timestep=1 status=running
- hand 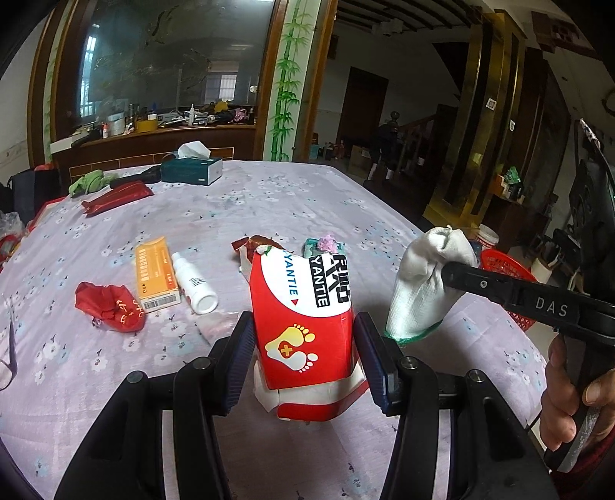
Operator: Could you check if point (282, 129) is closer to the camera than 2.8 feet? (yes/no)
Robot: no
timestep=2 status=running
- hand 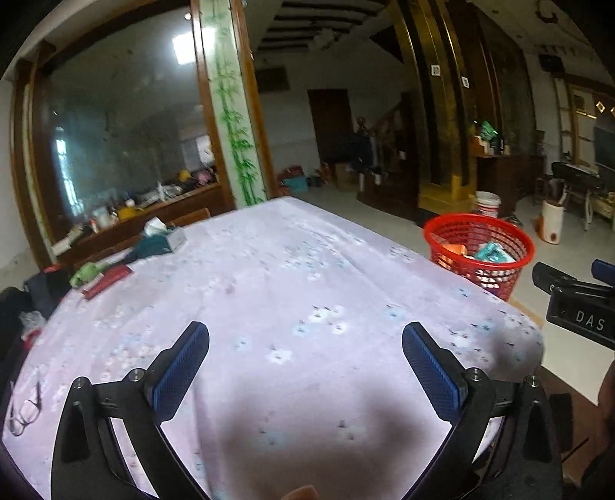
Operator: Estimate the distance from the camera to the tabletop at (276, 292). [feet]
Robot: roughly 1.1 feet
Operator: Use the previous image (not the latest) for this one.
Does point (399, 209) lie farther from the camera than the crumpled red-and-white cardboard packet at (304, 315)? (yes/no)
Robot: yes
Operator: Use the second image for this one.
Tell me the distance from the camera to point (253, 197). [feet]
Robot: roughly 4.4 feet
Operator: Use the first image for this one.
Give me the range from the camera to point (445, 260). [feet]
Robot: roughly 0.5 feet
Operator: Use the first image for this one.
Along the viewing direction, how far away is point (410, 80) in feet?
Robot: roughly 12.2 feet
